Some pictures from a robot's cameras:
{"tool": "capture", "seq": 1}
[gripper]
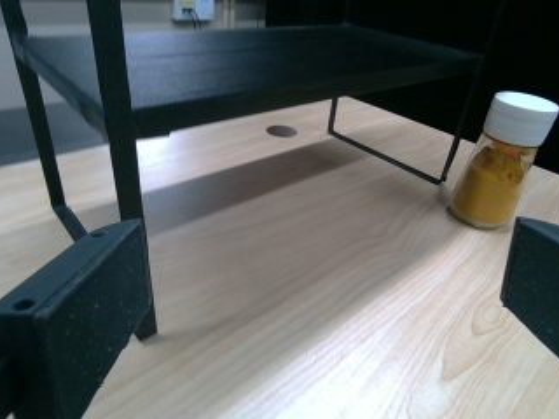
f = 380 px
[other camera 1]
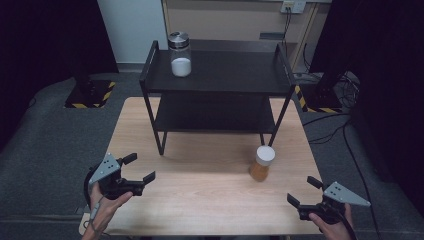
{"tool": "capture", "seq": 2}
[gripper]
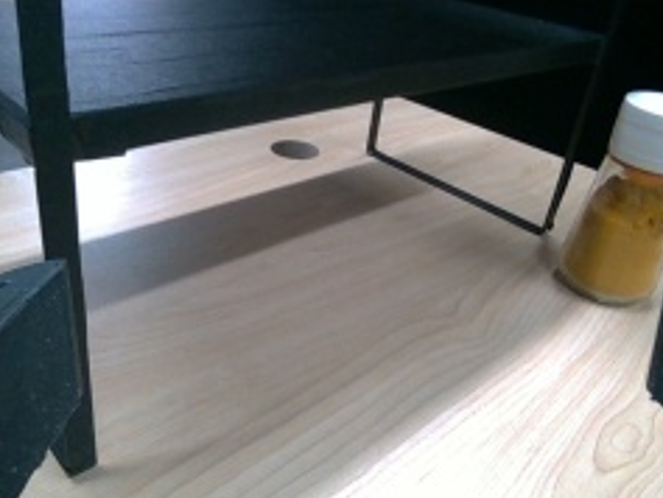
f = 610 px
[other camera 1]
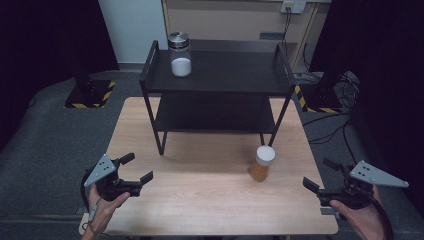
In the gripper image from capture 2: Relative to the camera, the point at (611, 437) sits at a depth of 339 mm.
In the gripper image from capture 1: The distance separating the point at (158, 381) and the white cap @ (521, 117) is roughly 428 mm.
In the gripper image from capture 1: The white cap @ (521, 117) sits 402 mm from the camera.
